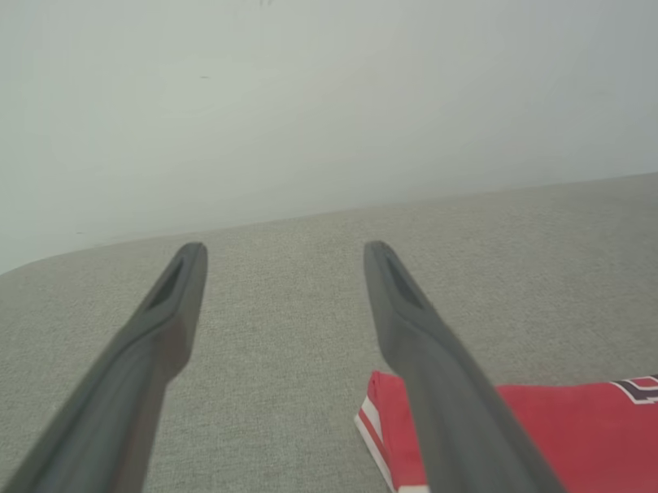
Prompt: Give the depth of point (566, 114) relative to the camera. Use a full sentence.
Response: In camera coordinates, point (566, 114) has a depth of 69.0 cm.

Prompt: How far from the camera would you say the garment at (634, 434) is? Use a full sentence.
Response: The z-distance from the camera to the garment at (634, 434) is 21.9 cm.

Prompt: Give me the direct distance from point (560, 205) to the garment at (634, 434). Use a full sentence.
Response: The real-world distance between point (560, 205) and the garment at (634, 434) is approximately 29.7 cm.

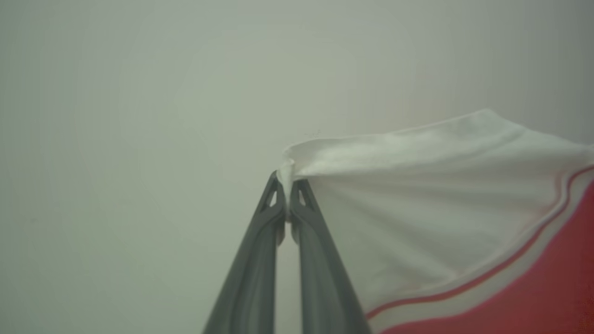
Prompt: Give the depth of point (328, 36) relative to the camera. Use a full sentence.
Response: In camera coordinates, point (328, 36) has a depth of 35.8 cm.

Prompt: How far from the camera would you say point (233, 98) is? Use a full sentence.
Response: The z-distance from the camera to point (233, 98) is 32.5 cm.

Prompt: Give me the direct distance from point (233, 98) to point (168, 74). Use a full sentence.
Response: The real-world distance between point (233, 98) and point (168, 74) is approximately 8.8 cm.

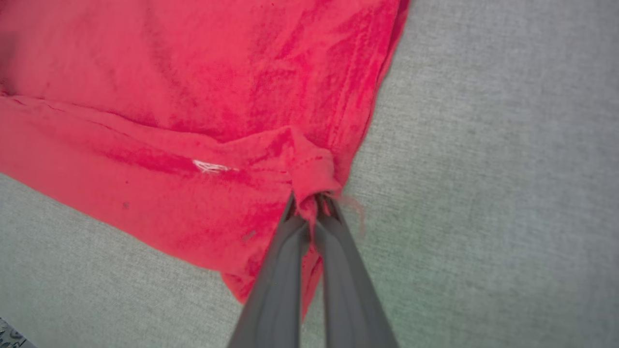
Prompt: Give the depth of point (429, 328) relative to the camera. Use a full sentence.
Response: In camera coordinates, point (429, 328) has a depth of 10.5 cm.

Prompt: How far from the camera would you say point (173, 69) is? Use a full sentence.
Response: The z-distance from the camera to point (173, 69) is 14.5 cm.

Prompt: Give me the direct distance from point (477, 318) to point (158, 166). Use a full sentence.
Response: The real-world distance between point (477, 318) and point (158, 166) is approximately 18.1 cm.

